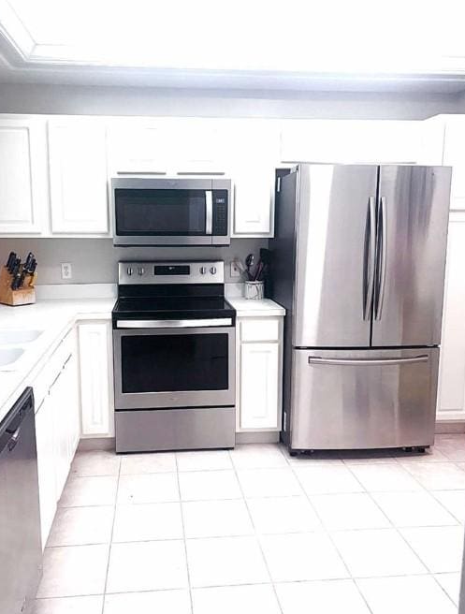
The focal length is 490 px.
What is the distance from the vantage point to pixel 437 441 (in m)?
3.35

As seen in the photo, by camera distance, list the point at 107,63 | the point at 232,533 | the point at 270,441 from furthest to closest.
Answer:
the point at 270,441, the point at 107,63, the point at 232,533

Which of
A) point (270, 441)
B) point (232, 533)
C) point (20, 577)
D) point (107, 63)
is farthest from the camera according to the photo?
point (270, 441)

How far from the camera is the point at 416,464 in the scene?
3.00 m

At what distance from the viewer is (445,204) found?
2836 mm

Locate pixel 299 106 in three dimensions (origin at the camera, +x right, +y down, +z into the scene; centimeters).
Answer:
(47, -141, 340)

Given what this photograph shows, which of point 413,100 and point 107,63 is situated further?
point 413,100

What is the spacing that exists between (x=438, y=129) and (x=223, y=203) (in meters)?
1.43

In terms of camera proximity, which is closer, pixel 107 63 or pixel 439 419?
pixel 107 63

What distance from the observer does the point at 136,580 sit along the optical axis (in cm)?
196

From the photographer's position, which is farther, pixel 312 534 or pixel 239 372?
pixel 239 372

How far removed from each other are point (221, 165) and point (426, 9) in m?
1.37

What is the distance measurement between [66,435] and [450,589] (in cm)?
183

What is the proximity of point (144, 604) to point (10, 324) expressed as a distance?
1.49 metres

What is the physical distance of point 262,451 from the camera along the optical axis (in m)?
3.12

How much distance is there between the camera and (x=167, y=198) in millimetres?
3004

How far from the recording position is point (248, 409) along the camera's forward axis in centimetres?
310

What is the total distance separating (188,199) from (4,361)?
147 cm

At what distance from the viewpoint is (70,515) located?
2385 mm

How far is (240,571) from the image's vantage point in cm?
202

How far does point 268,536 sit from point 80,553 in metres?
0.83

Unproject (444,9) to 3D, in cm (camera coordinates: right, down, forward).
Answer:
(105, -148, 241)

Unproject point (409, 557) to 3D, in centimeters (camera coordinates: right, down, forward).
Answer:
(76, 107, 214)
